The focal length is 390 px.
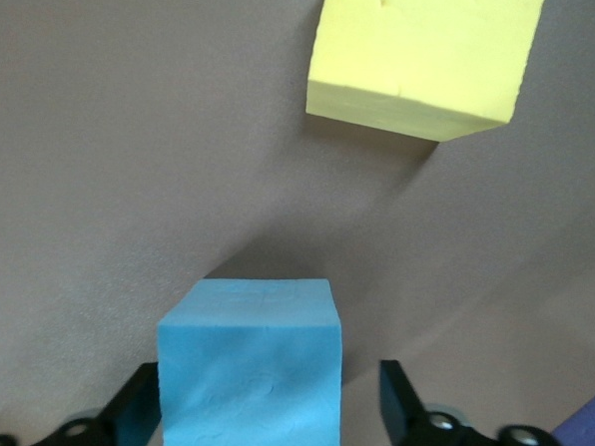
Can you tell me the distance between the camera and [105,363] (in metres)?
0.188

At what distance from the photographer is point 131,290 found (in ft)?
0.603

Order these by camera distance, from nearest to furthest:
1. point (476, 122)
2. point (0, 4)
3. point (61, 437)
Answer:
1. point (61, 437)
2. point (476, 122)
3. point (0, 4)

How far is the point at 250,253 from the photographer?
18.1cm

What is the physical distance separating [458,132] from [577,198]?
8.0 cm

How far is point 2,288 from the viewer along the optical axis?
0.185 meters

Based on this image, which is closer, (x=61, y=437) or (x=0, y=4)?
(x=61, y=437)

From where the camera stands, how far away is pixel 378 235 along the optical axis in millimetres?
179

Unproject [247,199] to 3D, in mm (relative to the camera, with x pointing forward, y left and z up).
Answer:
(178, 23, 11)

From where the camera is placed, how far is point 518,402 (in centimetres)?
18.7

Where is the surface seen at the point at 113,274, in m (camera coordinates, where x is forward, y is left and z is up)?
(0.183, 0.088, -0.025)

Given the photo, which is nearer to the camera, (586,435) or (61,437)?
(61,437)

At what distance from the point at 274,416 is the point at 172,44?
0.514 feet

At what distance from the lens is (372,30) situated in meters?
0.111

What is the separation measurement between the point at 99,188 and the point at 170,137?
0.041 meters

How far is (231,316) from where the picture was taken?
12.6 cm

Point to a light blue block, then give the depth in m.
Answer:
(250, 371), 0.117 m

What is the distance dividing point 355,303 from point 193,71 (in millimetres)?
130
